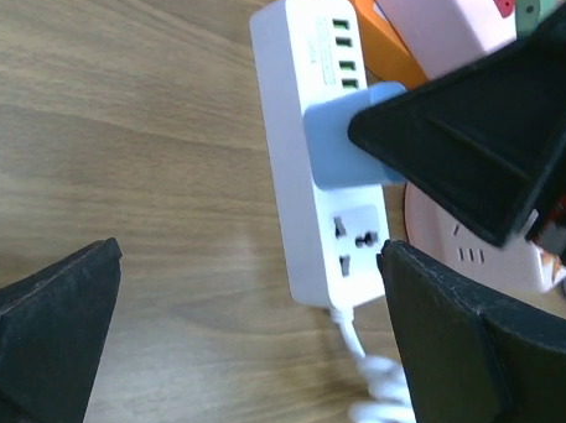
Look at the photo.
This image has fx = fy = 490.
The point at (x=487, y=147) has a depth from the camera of 0.161 metres.
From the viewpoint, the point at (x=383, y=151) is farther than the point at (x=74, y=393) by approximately 0.075 metres.
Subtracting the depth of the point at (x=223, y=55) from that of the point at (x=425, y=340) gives -0.124 metres.
